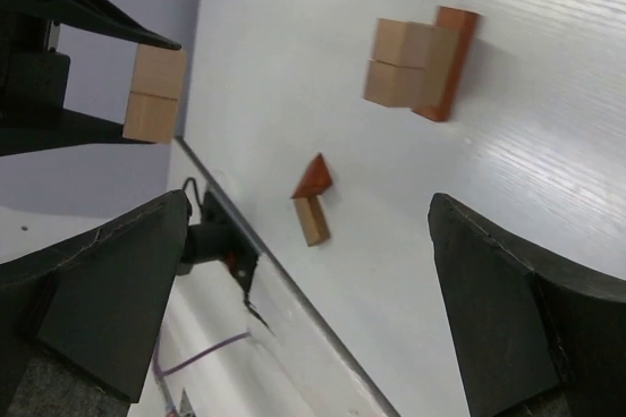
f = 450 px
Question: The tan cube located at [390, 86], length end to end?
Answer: Approximately 40 mm.

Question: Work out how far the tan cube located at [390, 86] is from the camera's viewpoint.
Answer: Approximately 315 mm.

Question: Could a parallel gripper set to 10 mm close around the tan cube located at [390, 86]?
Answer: No.

